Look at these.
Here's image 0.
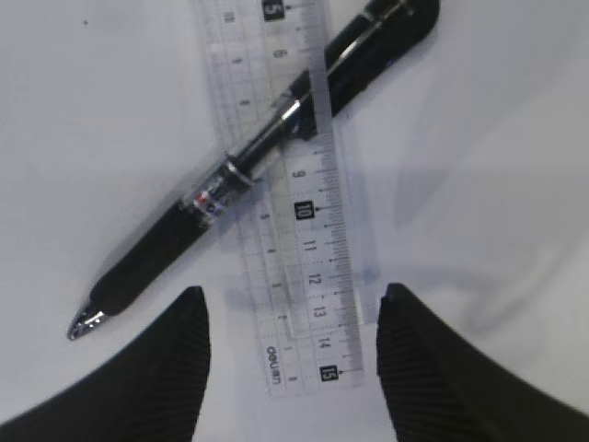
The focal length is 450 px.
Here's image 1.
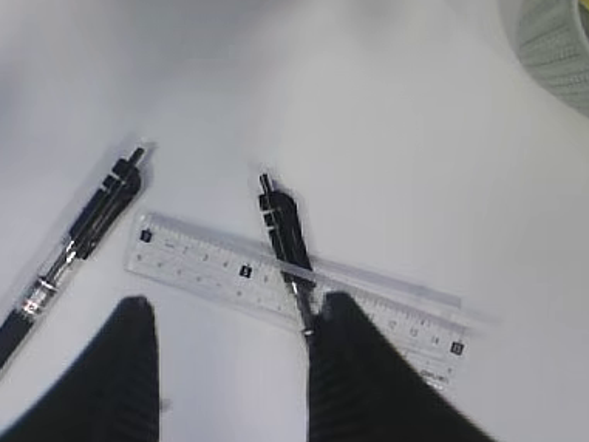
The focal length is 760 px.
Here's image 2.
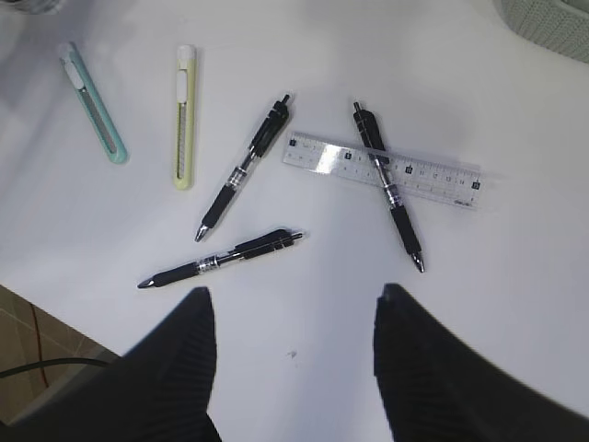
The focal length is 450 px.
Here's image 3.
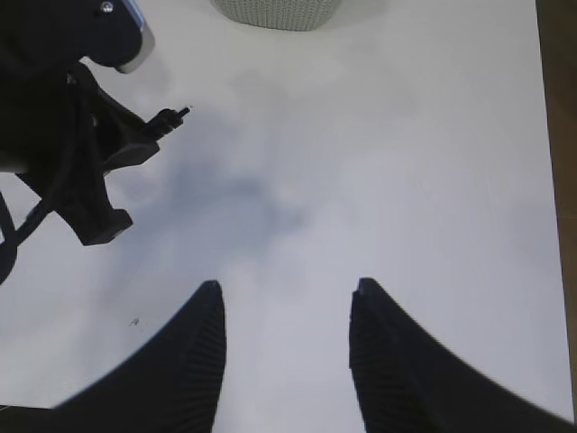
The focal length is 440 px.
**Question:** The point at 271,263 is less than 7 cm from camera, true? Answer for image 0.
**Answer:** No.

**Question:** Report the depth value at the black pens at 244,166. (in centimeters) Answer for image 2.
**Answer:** 39 cm from the camera.

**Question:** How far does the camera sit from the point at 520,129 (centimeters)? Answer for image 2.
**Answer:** Roughly 35 cm from the viewpoint.

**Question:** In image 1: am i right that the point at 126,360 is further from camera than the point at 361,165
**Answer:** No.

